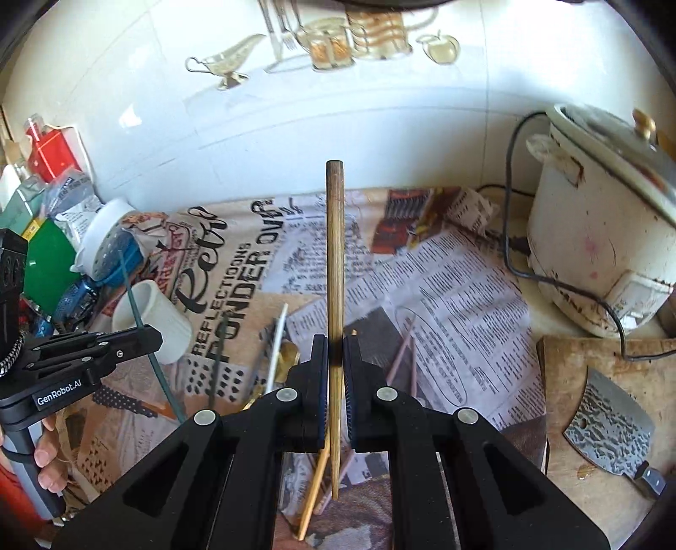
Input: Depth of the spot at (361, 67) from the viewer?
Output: 0.243 m
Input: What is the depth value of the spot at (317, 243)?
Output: 0.395 m
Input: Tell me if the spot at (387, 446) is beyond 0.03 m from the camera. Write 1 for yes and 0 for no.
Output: 1
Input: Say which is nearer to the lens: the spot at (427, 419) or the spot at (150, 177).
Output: the spot at (427, 419)
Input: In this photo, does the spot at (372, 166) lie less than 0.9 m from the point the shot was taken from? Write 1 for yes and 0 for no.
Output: 1
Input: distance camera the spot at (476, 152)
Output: 0.296 m
